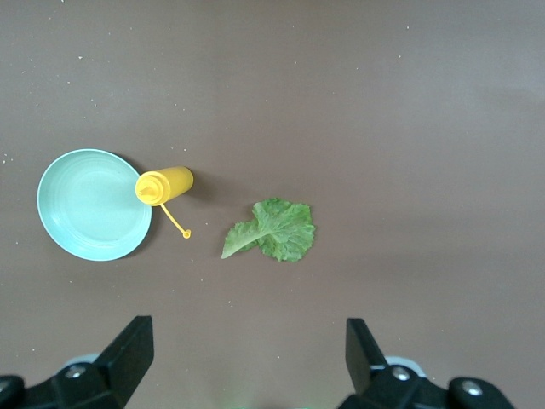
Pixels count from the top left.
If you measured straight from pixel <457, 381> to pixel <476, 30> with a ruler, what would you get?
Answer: Around 24.5 inches.
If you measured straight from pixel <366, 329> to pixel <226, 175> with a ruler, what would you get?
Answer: Around 18.8 inches.
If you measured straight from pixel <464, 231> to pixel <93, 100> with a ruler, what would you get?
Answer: Around 27.5 inches.
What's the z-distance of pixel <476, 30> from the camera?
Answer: Close to 21.2 inches.
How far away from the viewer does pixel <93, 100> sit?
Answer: I'd say 22.0 inches.
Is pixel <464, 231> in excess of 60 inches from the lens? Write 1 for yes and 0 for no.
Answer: 0
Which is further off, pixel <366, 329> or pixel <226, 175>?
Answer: Farther: pixel <226, 175>
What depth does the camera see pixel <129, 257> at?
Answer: Pixel <129, 257> sits about 24.1 inches away.
